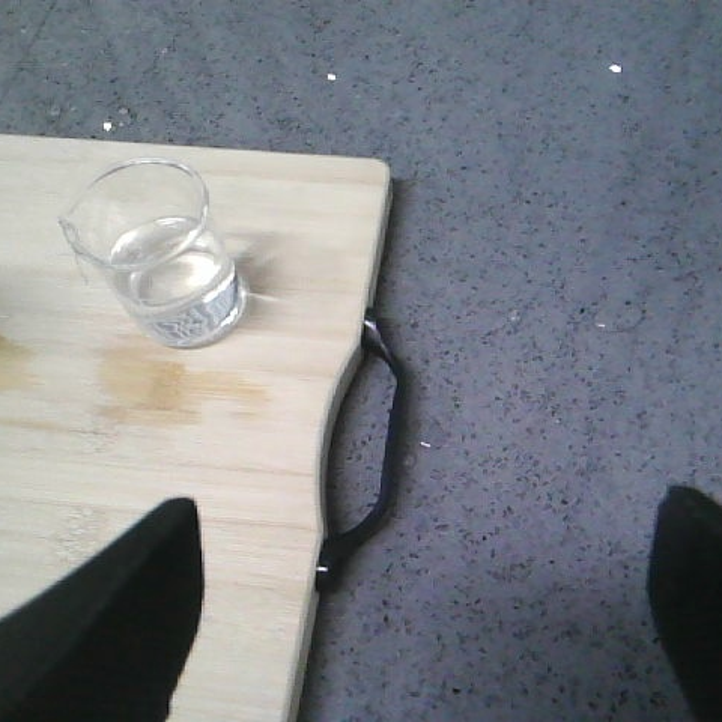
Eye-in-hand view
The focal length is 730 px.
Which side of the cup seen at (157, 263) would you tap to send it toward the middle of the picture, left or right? Left
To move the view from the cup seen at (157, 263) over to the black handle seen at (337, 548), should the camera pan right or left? Right
